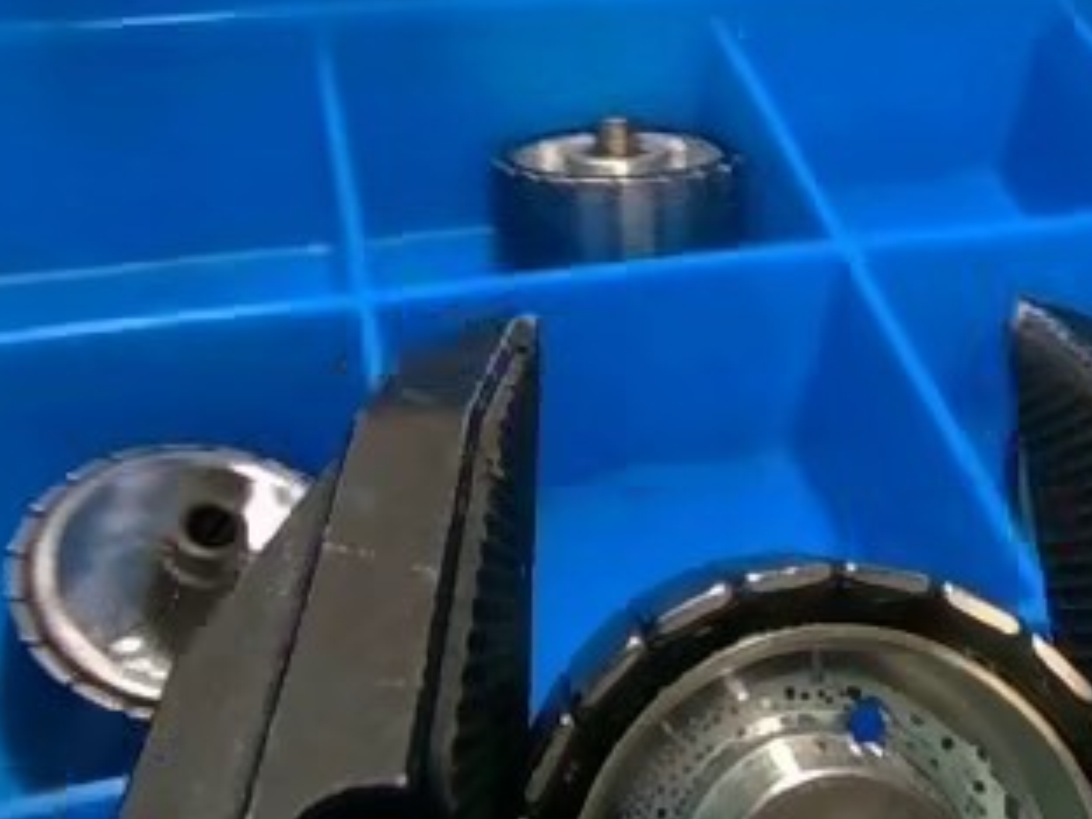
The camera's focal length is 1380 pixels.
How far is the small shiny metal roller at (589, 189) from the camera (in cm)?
18.0
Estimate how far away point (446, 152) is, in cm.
19.0
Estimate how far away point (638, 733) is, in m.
0.071
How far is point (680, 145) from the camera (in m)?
0.188
